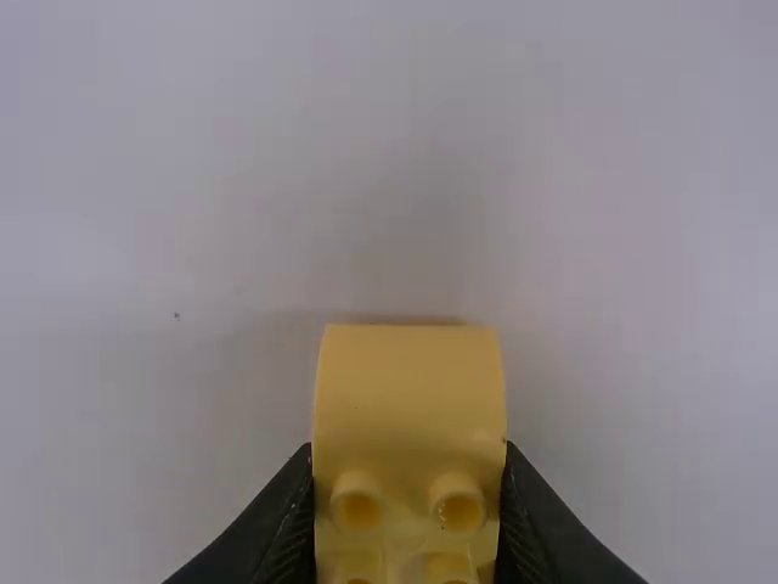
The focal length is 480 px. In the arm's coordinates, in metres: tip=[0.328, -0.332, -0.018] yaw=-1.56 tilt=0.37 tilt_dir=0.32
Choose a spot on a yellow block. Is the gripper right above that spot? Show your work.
Yellow block: pixel (410, 389)
Where the gripper would land: (401, 468)
Error right in the picture: about 0.003 m
Error up in the picture: about 0.020 m
Picture right, in the arm's axes = (cos(yaw), sin(yaw)) = (cos(-1.56), sin(-1.56)) = (0.011, -1.000)
Picture up, in the arm's axes = (-sin(yaw), cos(yaw)) = (1.000, 0.011)
Move = error right * picture right + error up * picture up = 0.003 * (0.011, -1.000) + 0.020 * (1.000, 0.011) = (0.020, -0.003) m
Target = tip + move = (0.328, -0.332) + (0.020, -0.003) = (0.348, -0.335) m
Length of the move = sqrt(0.020^2 + (-0.003)^2) = 0.02022 m
Lined up (within 0.02 m)? 0.02022 >= 0.02, so no
